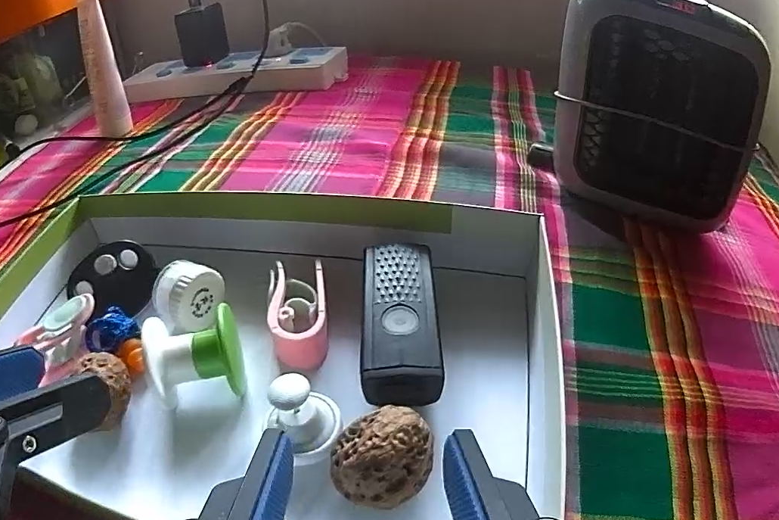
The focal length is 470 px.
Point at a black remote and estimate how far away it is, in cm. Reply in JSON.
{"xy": [402, 345], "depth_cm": 15.1}
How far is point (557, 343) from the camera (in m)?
0.131
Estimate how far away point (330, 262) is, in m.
0.212
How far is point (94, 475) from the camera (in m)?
0.146
